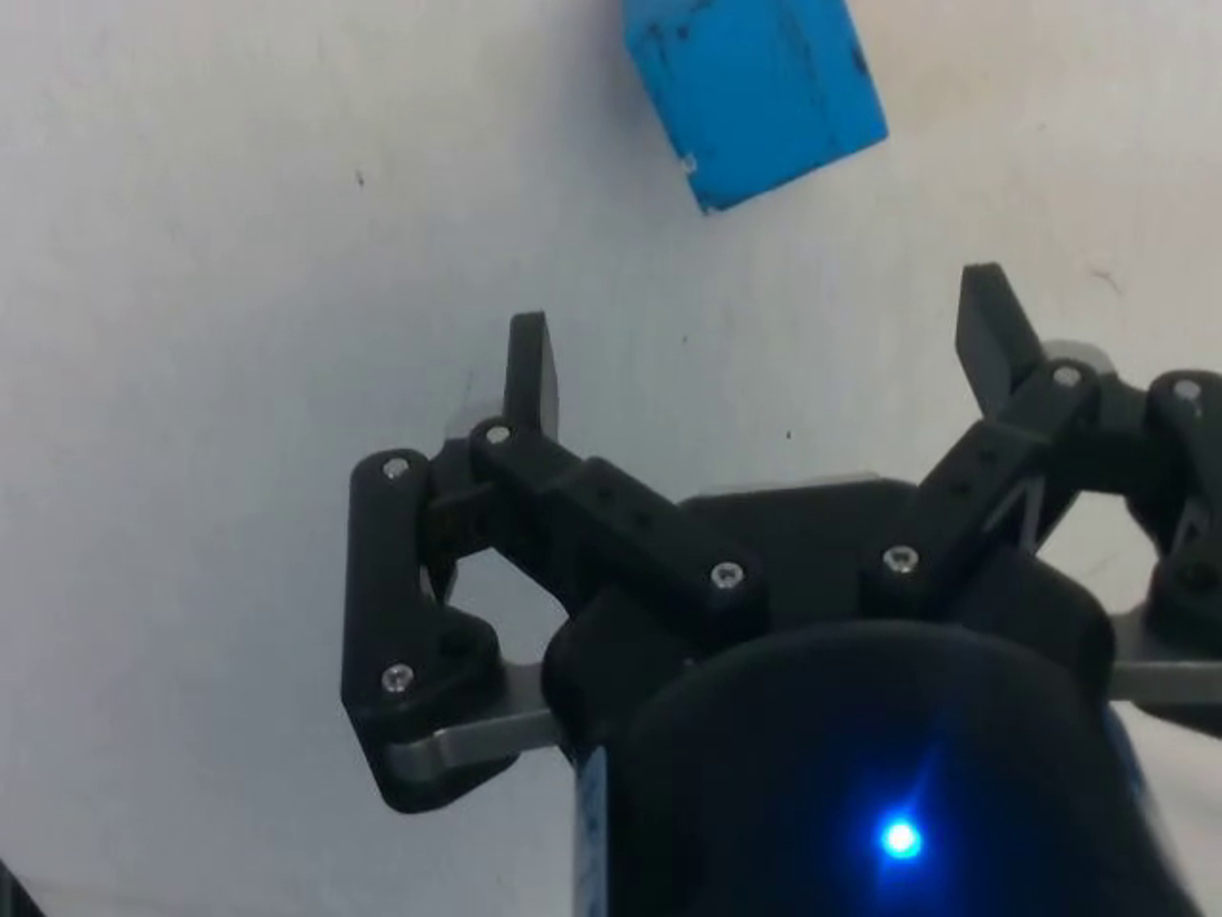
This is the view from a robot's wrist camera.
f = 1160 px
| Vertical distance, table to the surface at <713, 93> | 10.1 centimeters |
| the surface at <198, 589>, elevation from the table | 0.0 centimeters |
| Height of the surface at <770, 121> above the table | 10.1 centimeters |
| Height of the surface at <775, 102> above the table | 10.1 centimeters |
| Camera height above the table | 38.1 centimeters |
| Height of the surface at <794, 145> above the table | 10.1 centimeters |
